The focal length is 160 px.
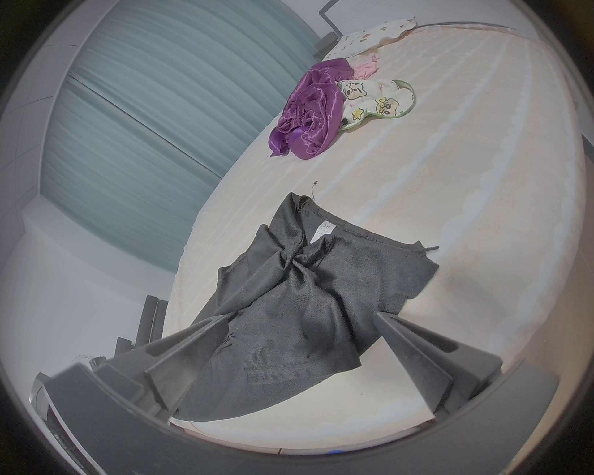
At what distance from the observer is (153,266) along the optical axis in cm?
187.7

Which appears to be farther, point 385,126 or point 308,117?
point 308,117

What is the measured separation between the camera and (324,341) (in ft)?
0.342

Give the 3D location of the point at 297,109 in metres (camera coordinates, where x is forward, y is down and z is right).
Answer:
(0.294, -0.282, 0.002)

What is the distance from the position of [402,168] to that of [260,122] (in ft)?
5.284

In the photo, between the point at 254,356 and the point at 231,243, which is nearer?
the point at 254,356

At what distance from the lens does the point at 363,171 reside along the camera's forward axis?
181mm

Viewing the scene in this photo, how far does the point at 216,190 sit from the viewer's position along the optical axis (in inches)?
45.17

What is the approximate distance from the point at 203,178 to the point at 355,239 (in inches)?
70.46

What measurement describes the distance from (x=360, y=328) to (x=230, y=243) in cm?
33.6

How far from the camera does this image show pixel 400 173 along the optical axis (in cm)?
14.2

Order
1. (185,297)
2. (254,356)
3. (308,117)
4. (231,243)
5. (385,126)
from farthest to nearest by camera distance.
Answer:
(185,297), (231,243), (308,117), (385,126), (254,356)

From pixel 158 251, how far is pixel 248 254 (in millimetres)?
2428

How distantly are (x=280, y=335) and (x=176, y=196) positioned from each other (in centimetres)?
197.5

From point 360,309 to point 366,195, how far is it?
117mm

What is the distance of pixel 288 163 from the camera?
351 millimetres

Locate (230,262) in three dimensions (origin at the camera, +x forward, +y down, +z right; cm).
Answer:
(31.5, 5.1, -13.8)

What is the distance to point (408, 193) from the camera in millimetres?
128

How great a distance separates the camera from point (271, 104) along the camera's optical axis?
1.233 m

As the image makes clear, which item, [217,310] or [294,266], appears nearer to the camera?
[294,266]

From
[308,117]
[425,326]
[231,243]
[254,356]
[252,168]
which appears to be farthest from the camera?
[252,168]

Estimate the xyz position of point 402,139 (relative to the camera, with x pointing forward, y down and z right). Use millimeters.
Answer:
(158, -123, 132)

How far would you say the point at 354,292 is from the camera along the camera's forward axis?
11.3 centimetres
